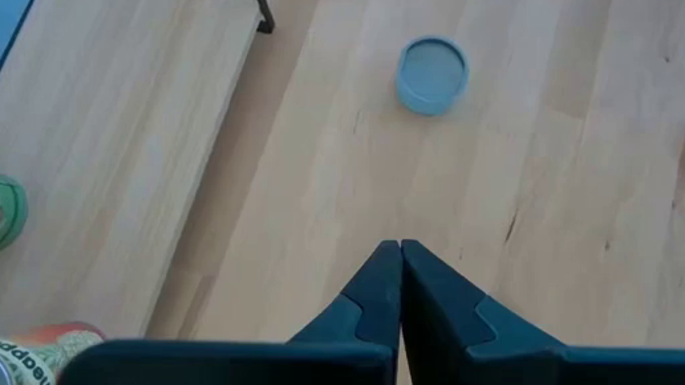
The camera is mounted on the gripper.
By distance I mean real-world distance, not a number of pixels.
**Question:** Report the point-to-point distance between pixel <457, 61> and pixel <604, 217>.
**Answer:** ~20 centimetres

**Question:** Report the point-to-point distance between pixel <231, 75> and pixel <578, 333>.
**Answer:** ~38 centimetres

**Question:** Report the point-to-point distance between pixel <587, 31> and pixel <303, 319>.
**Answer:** ~39 centimetres

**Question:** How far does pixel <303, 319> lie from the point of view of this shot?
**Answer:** ~38 centimetres

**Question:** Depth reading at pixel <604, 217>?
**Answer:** ~39 centimetres

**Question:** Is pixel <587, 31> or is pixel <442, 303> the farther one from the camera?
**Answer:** pixel <587, 31>

